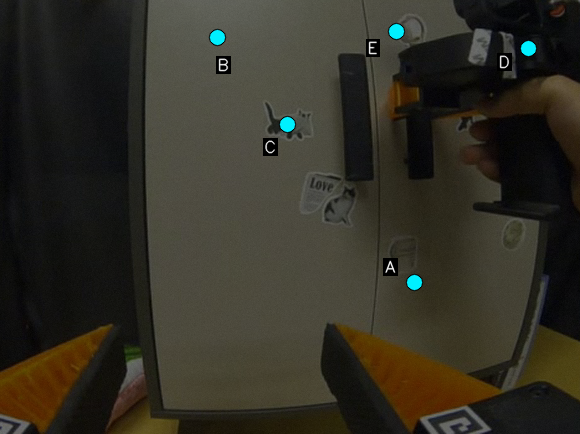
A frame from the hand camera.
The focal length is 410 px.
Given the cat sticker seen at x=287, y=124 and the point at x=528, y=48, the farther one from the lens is the cat sticker seen at x=287, y=124.
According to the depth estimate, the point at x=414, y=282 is 18.1 in from the camera.
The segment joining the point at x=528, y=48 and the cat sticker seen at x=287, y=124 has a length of 9.9 in.
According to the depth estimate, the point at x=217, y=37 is 14.4 in from the camera.
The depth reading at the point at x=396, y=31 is 15.8 in.
